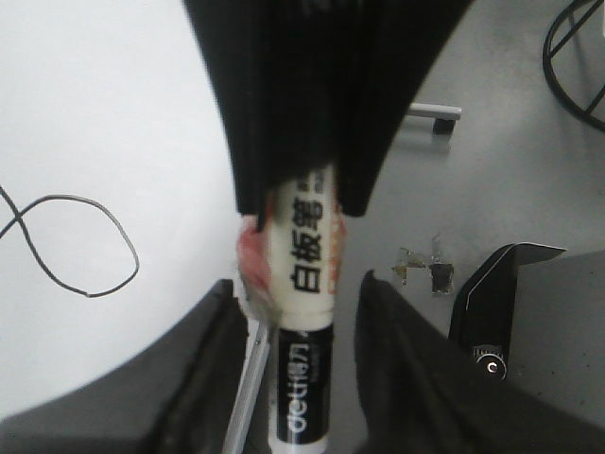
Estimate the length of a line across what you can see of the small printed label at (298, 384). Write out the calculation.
Actual size ≈ 1.2 cm
Opposite edges: (278, 384), (329, 386)
Apparent size = sqrt((329 - 278)^2 + (386 - 384)^2) = 51 px
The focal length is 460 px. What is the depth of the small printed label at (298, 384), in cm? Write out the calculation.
Distance from the camera = focal length * actual size / apparent size = 460 * 1.2 / 51 = 10.8 cm
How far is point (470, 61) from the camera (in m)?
1.328
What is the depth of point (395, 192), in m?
1.223
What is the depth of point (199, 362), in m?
0.081
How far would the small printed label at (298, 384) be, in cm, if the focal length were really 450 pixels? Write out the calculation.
Distance from the camera = focal length * actual size / apparent size = 450 * 1.2 / 51 = 10.6 cm
